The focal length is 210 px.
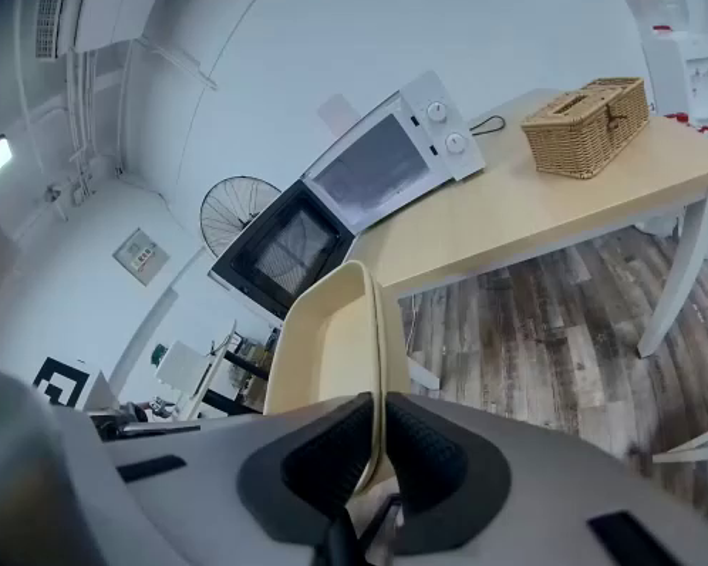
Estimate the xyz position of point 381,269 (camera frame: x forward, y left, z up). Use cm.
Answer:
(47.5, -6.1, 3.0)

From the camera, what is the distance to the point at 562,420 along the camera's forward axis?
48.1cm

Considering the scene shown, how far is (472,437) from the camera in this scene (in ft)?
0.185

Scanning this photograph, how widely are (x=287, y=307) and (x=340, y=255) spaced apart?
230 millimetres

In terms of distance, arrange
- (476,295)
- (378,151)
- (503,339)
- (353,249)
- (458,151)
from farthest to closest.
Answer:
(476,295) → (503,339) → (353,249) → (378,151) → (458,151)

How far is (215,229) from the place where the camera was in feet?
4.962

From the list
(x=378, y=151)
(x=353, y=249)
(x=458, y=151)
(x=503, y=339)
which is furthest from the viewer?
(x=503, y=339)

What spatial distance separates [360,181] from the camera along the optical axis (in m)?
0.584

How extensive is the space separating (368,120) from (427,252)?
349 millimetres

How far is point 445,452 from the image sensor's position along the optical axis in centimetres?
5.9

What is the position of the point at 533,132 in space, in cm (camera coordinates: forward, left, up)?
(25.2, -29.8, 26.6)

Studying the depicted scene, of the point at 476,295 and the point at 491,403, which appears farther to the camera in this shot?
the point at 476,295

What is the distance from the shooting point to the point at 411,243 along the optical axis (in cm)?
45.6

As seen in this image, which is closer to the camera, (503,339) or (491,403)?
(491,403)

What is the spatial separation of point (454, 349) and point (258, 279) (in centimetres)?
99.9

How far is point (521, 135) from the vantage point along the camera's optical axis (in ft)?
1.394

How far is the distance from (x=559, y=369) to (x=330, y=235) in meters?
1.014

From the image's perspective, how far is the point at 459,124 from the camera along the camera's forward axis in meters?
0.369

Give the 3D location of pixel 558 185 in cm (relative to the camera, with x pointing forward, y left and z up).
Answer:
(25.1, -33.5, 17.1)

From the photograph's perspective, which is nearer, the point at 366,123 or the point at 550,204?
the point at 550,204

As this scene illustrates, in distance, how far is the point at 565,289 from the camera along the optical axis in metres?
0.761

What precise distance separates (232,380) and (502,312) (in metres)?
3.029

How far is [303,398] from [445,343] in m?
1.079
